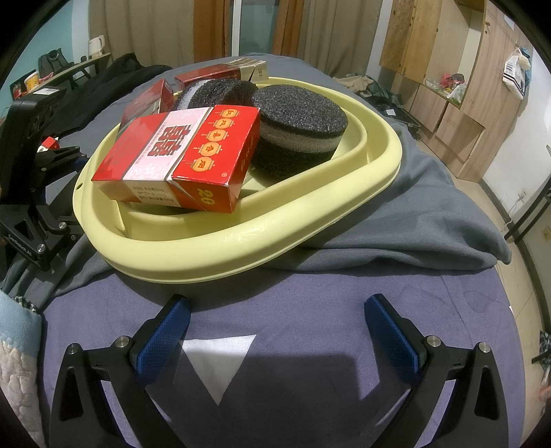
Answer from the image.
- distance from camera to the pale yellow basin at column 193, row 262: 7.5 cm
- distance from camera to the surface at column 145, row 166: 8.1 cm
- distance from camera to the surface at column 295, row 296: 11.3 cm
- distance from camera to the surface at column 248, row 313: 10.6 cm
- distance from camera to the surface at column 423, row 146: 152.4 cm
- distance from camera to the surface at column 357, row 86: 158.3 cm
